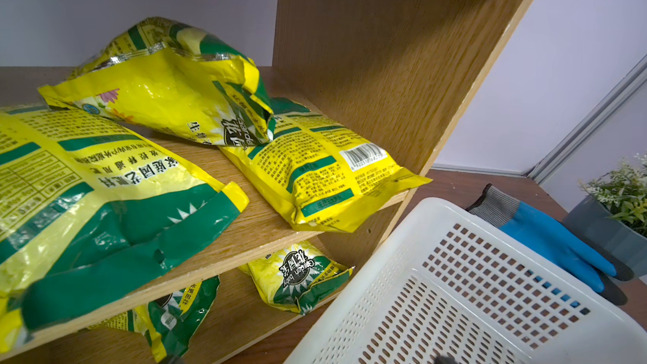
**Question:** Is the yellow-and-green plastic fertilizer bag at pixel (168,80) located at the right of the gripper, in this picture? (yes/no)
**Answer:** no

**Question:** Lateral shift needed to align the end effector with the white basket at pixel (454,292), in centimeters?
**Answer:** right 21

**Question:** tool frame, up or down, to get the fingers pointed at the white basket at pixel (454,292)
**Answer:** down

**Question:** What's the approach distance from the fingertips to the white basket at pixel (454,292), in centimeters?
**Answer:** 21

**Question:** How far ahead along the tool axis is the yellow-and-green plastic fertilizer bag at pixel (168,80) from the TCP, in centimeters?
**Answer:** 11

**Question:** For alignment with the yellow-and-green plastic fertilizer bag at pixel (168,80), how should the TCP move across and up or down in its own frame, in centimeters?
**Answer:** left 8 / up 9

